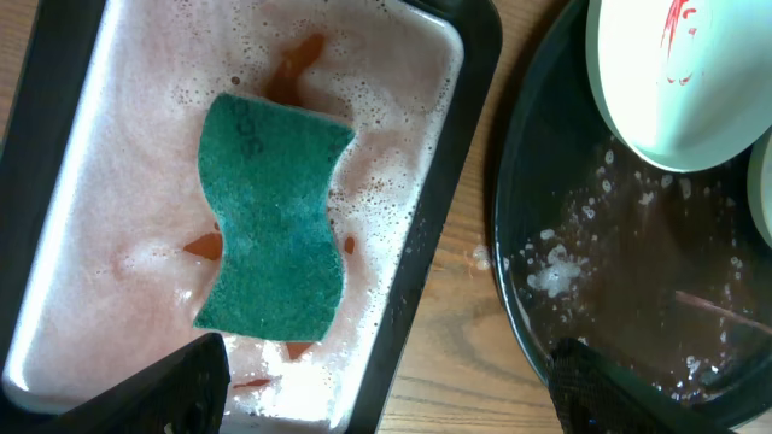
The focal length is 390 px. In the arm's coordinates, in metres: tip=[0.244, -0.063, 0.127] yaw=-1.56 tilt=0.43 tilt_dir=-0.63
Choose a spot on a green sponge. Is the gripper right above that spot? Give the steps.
Green sponge: pixel (272, 146)
Going straight down, the gripper lands at: (329, 260)
Offset right in the picture ≈ -0.026 m
Offset up in the picture ≈ 0.057 m
Picture right, in the arm's axes = (cos(yaw), sin(yaw)) = (cos(-1.56), sin(-1.56)) = (0.011, -1.000)
Picture up, in the arm's axes = (-sin(yaw), cos(yaw)) = (1.000, 0.011)
Move = offset right · picture right + offset up · picture up = -0.026 · (0.011, -1.000) + 0.057 · (1.000, 0.011) = (0.057, 0.027) m
Goal = tip + move = (0.244, -0.063) + (0.057, 0.027) = (0.301, -0.036) m
Length of the move = √(0.057² + 0.027²) = 0.063 m
Lined up (within 0.02 m)? 0.063 ≥ 0.02, so no
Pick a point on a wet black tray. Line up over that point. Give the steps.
Wet black tray: pixel (68, 17)
Going straight down, the gripper lands at: (329, 260)
Offset right in the picture ≈ -0.112 m
Offset up in the picture ≈ 0.111 m
Picture right, in the arm's axes = (cos(yaw), sin(yaw)) = (cos(-1.56), sin(-1.56)) = (0.011, -1.000)
Picture up, in the arm's axes = (-sin(yaw), cos(yaw)) = (1.000, 0.011)
Move = offset right · picture right + offset up · picture up = -0.112 · (0.011, -1.000) + 0.111 · (1.000, 0.011) = (0.110, 0.113) m
Goal = tip + move = (0.244, -0.063) + (0.110, 0.113) = (0.354, 0.050) m
Length of the move = √(0.110² + 0.113²) = 0.158 m
Lined up to begin with (within 0.02 m)? 0.158 ≥ 0.02, so no
